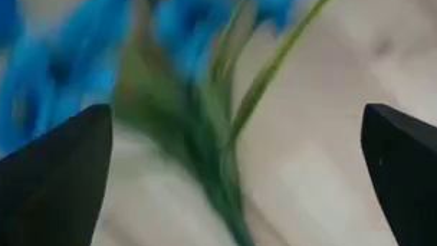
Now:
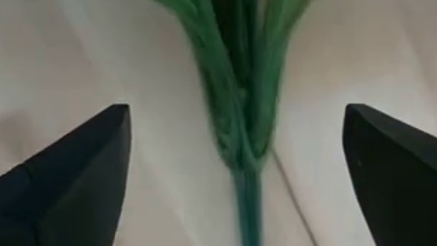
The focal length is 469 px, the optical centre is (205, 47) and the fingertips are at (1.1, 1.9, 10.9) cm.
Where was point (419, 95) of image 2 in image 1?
[325, 163]
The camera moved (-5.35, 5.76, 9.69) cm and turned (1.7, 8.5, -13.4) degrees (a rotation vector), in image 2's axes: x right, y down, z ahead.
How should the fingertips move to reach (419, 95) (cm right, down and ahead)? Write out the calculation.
Match in image 1: (325, 163)
Lens distortion: small
Without the rotation = (325, 163) rotated by (-1.7, -8.5, 13.4) degrees = (223, 191)
Disparity in x = 223 − 419 = -196 px
Pixels from centre = 223 − 205 = 18 px
Depth = (focal length × move right − pixels from centre × move ahead) ÷ disparity = (469 × (-5.35) − 18 × 9.69) ÷ (-196) = (-2509.15 − 174.42) ÷ (-196) = -2683.57 ÷ (-196) = 13.7 cm
Right of the camera = (x − centre x) × depth ÷ focal length = (419 − 205) × 13.7 ÷ 469 = 6.3 cm
Down from the camera = (y − centre y) × depth ÷ focal length = (95 − 47) × 13.7 ÷ 469 = 1.4 cm
From the fingertips = (right, down, depth) − fingertips = (6.3, 1.4, 13.7) − (1.1, 1.9, 10.9) = (5.2, -0.5, 2.8) cm
If I closed now, would that point be between the fingertips? no
